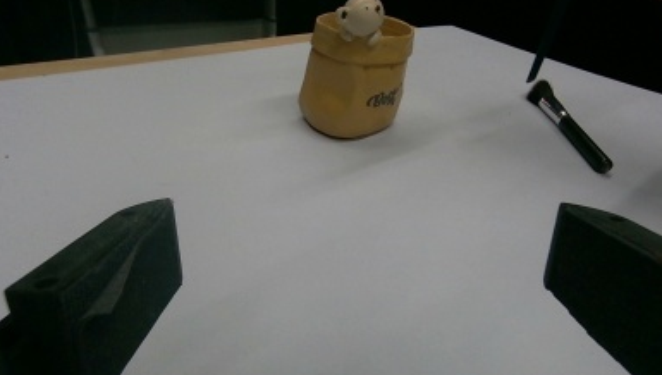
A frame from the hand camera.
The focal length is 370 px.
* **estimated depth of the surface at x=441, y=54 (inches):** 20
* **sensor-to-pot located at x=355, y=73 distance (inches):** 10
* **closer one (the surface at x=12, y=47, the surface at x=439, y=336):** surface at x=439, y=336
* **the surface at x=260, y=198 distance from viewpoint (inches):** 9
